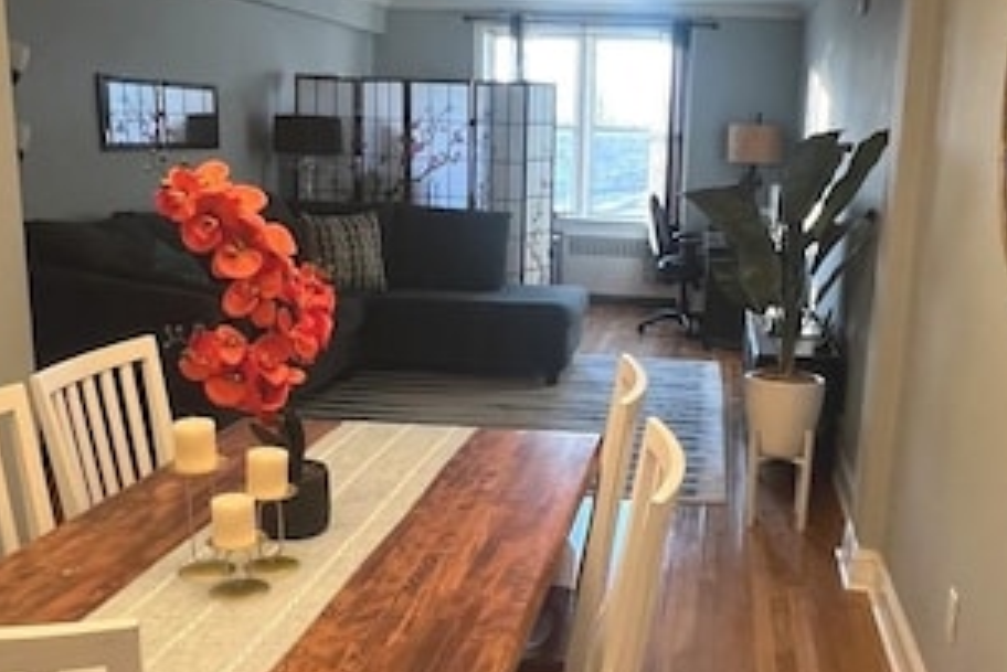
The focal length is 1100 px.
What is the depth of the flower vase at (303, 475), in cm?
188.2
